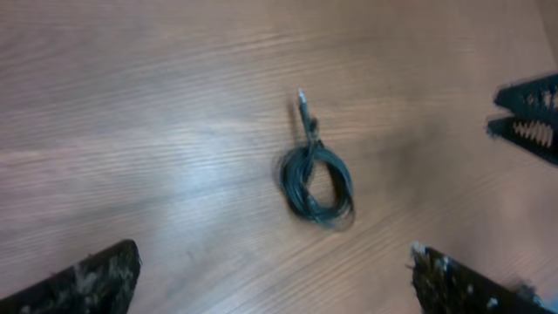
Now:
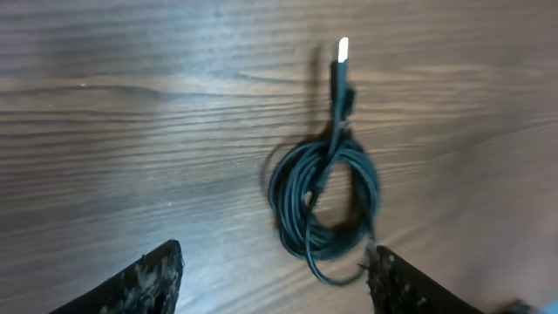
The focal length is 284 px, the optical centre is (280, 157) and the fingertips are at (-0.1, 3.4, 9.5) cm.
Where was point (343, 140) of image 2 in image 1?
[317, 147]
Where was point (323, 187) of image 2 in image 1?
[311, 178]
